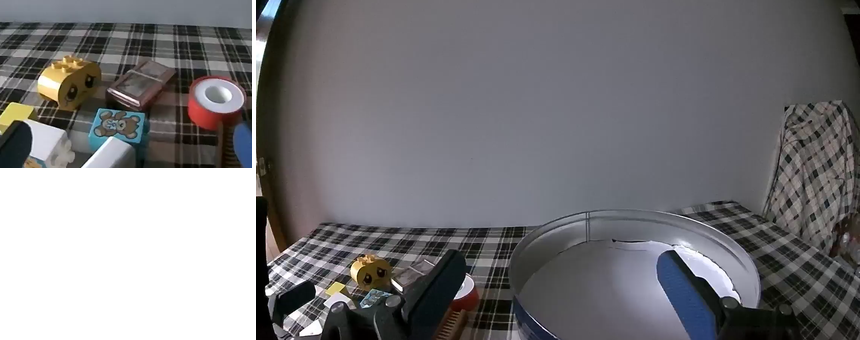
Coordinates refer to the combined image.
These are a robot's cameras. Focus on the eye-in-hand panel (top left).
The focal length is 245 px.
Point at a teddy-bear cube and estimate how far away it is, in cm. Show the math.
Position in the image: (117, 127)
Edges: (90, 128), (144, 134)
Span in pixels = sqrt((144 - 90)^2 + (134 - 128)^2) = 54 px
Actual span ≈ 4.1 cm
Depth = focal length * actual span / span in pixels = 245 * 4.1 / 54 = 18.6 cm
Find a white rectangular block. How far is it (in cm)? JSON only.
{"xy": [106, 165], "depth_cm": 14.0}
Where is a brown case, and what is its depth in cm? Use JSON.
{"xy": [141, 88], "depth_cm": 24.1}
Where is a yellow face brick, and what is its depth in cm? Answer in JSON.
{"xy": [69, 84], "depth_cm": 22.2}
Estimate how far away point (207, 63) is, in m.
0.31
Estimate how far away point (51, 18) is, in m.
0.43
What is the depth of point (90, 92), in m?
0.25
